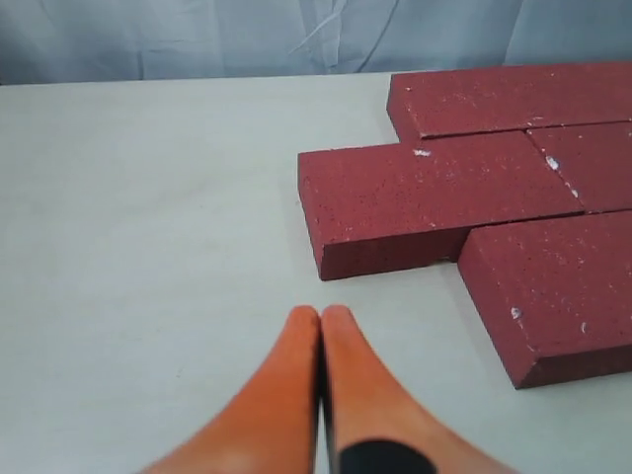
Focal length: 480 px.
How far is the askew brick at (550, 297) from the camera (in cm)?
38.2
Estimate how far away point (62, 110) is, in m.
0.580
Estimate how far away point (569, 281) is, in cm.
37.3
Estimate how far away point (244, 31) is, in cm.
62.8
